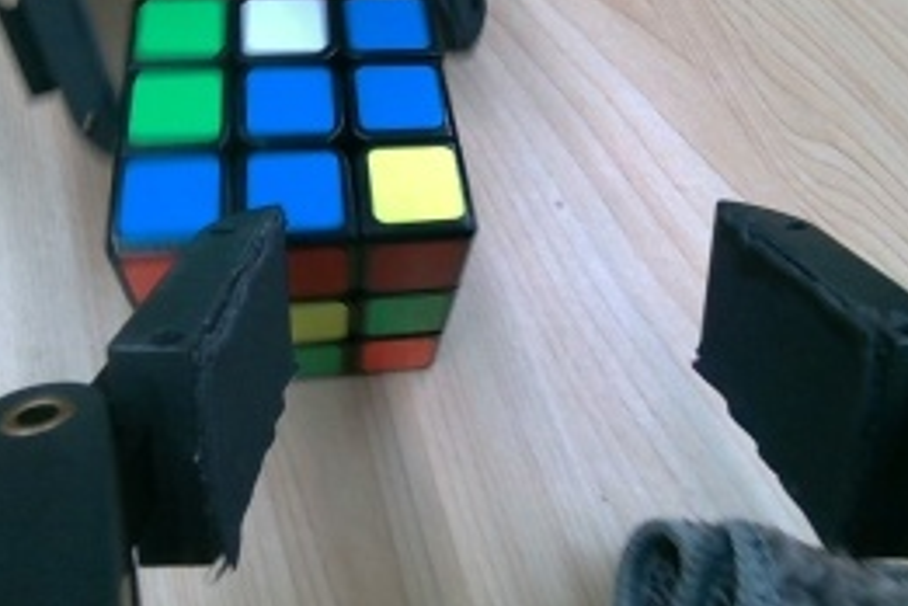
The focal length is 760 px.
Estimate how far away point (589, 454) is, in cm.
15.9
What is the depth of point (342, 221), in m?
0.117
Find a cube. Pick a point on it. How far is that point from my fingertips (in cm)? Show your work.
Where the fingertips would meet: at (493, 245), depth: about 11.2 cm
Cube: at (293, 175), depth: about 10.4 cm
Forward = object depth - fingertip depth = 10.4 - 11.2 = -0.8 cm
Right of the fingertips: about -2.8 cm
Down from the fingertips: about -1.0 cm
Straight-line distance = sqrt(forward^2 + right^2 + down^2) = sqrt((-0.8)^2 + (-2.8)^2 + (-1.0)^2) = 3.1 cm
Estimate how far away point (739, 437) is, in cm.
16.5
